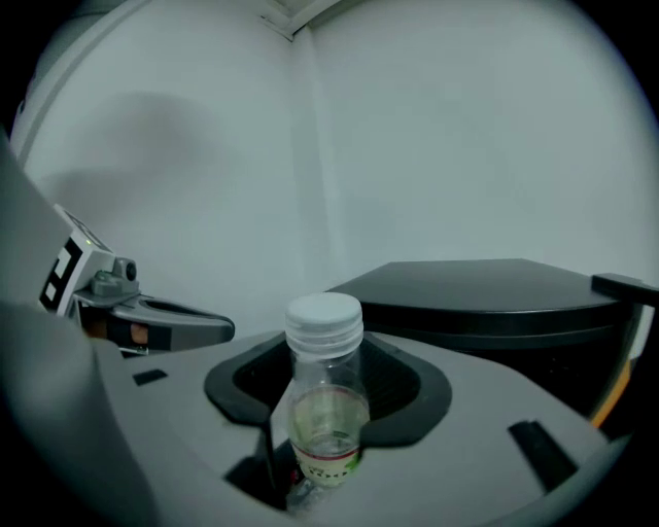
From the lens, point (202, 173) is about 12.9 inches away.
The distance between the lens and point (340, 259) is 21.6 inches.
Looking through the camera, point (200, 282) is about 13.3 inches away.
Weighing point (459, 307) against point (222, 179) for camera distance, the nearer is point (459, 307).
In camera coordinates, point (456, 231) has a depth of 13.4 inches.
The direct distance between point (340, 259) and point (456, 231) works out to 14.6 inches.
